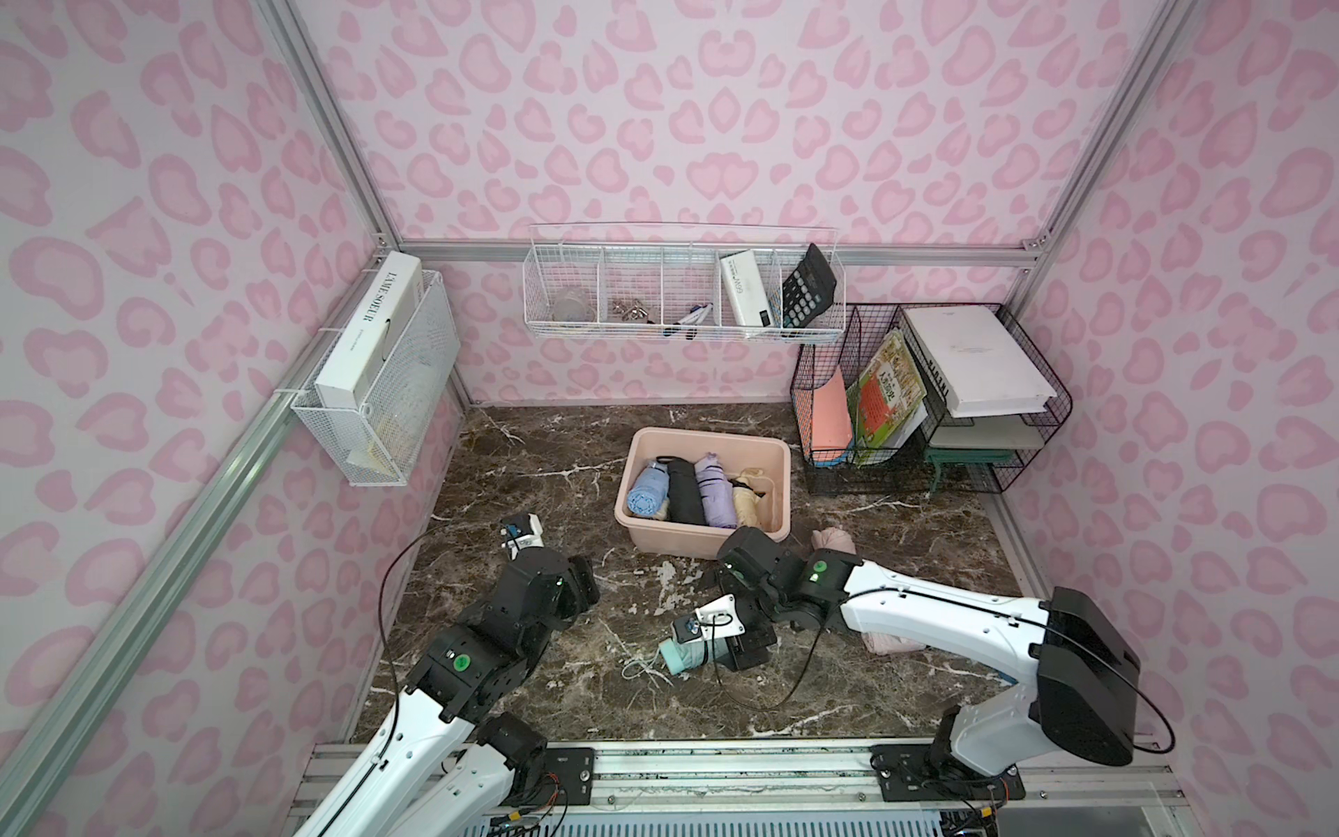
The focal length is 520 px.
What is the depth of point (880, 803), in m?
0.728
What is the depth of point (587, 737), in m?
0.786
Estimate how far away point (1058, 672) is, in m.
0.415
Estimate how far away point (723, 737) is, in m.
0.785
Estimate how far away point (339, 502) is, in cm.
84.2
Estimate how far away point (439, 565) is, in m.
0.975
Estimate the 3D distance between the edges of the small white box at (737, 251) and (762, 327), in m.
0.140
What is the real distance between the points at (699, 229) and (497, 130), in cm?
36.6
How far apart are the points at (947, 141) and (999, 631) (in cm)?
77.9
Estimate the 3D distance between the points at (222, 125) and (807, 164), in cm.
81.2
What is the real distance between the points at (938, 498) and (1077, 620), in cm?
64.3
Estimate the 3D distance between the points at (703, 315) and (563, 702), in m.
0.708
